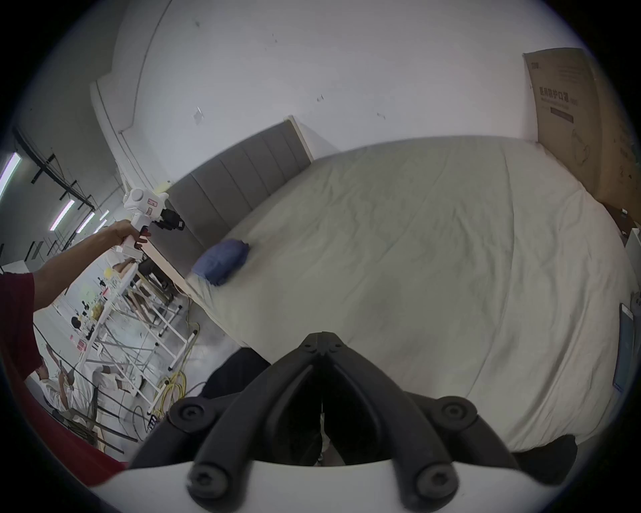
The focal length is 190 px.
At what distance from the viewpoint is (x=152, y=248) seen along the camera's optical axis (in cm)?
58.5

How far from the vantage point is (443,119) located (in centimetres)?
68.5

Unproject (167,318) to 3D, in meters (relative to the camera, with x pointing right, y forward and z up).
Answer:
(-1.598, 1.497, -0.650)

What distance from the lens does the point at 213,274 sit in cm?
50.6

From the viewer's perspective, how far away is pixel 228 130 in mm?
1412

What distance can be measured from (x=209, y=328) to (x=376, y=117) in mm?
1730

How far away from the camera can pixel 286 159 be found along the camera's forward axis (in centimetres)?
108.9

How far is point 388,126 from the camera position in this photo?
0.880 meters

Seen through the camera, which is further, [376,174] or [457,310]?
[376,174]

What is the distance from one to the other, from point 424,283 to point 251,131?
1.723 m

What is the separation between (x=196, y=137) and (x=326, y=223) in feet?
7.647

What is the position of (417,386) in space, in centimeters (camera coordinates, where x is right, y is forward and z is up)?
(11.3, 16.8, -15.1)

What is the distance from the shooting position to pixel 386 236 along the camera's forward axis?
14.84 inches

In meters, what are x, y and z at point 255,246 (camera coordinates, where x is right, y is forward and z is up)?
(-0.211, 0.599, 0.034)

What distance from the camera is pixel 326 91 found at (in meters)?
0.870

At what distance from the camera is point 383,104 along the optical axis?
797 millimetres

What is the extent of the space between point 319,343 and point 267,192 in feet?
3.456

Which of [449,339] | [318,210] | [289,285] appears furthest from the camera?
[318,210]

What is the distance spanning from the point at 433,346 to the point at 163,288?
2.809m

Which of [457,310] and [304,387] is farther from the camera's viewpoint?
[457,310]

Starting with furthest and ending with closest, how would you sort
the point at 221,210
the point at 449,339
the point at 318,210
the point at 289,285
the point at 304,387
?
the point at 221,210, the point at 318,210, the point at 289,285, the point at 449,339, the point at 304,387

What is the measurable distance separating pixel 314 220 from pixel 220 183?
0.578 meters

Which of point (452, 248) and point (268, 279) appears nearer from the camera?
point (452, 248)
